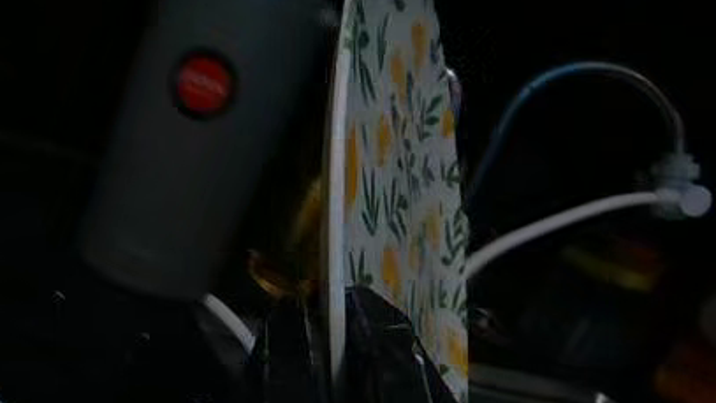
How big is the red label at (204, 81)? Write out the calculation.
Actual span ~ 4.0 cm
Opposite edges: (204, 55), (204, 117)
Span in the image = 117 - 55 = 62 px
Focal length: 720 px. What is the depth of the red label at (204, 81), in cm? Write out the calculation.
Distance from the camera = focal length * actual span / span in the image = 720 * 4.0 / 62 = 46.5 cm
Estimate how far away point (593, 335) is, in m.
0.797
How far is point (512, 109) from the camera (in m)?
0.652
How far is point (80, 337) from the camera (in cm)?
42.9
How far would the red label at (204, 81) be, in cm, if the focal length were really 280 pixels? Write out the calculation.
Distance from the camera = focal length * actual span / span in the image = 280 * 4.0 / 62 = 18.1 cm
